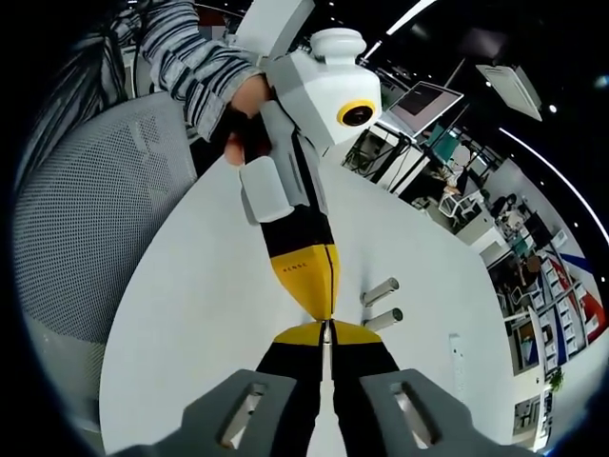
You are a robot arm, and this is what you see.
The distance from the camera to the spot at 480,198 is 268.4cm.
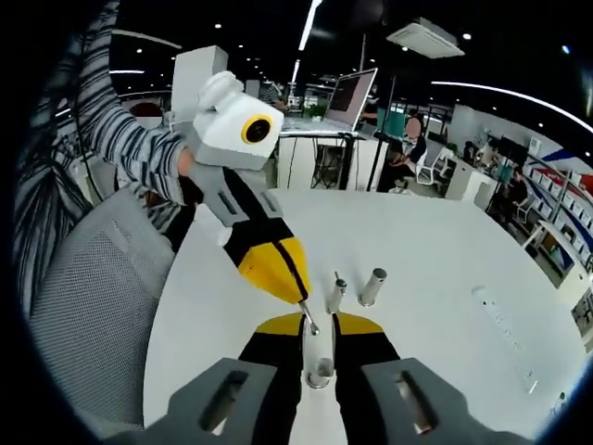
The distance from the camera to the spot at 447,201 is 69.3cm.
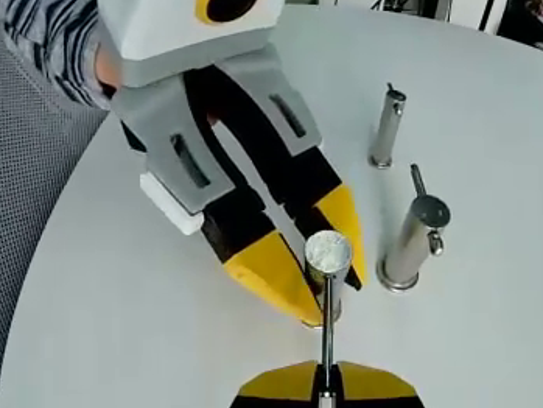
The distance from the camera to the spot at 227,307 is 18.1cm.
